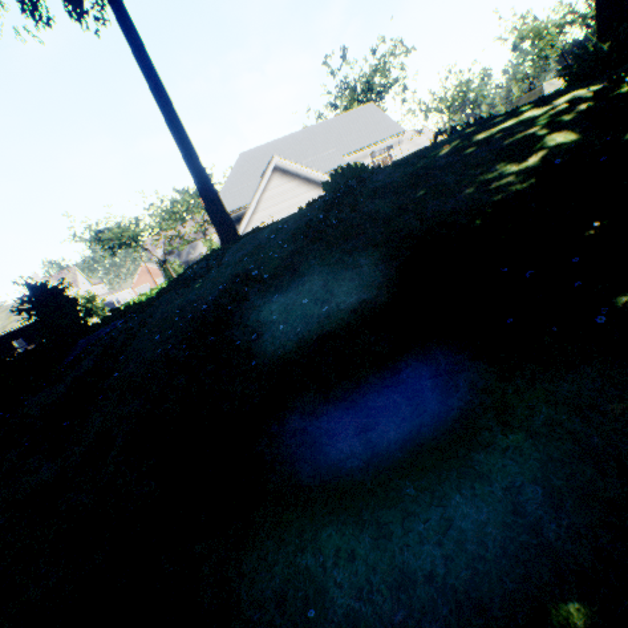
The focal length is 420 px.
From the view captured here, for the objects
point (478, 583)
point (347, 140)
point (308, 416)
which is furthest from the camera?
point (347, 140)

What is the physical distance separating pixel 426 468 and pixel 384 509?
431mm

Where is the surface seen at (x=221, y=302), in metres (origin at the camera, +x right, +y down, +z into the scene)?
(-1.65, -0.20, 7.82)

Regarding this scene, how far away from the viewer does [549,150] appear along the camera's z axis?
19.1 feet

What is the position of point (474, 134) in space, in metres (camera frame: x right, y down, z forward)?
(2.90, -3.20, 7.76)

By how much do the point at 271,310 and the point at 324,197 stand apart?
4965mm

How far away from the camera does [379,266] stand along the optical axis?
18.9 ft

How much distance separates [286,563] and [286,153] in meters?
45.7

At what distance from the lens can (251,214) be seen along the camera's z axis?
32436 mm

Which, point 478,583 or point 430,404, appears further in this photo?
point 430,404

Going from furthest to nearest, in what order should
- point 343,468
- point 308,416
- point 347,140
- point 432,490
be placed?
1. point 347,140
2. point 308,416
3. point 343,468
4. point 432,490

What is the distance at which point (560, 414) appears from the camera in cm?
293

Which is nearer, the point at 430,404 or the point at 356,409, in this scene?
the point at 430,404

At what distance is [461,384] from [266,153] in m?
45.6

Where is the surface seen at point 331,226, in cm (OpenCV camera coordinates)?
(34, -157, 787)

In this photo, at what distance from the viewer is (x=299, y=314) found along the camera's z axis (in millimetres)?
5847

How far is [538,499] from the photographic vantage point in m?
2.53

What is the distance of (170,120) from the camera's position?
49.3 feet

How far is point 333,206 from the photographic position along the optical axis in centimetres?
886

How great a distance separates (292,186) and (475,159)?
27270 millimetres

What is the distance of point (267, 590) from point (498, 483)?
5.84 feet

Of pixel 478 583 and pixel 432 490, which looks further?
pixel 432 490

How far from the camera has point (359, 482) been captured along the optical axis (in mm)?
3151
